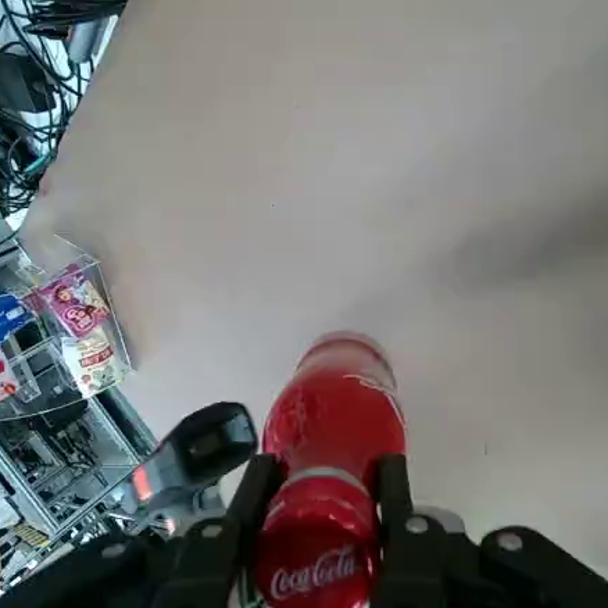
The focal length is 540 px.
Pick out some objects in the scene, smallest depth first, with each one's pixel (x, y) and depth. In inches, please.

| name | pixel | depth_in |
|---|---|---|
| pink snack bag | [74, 300] | 43.2 |
| white snack bag | [93, 362] | 46.5 |

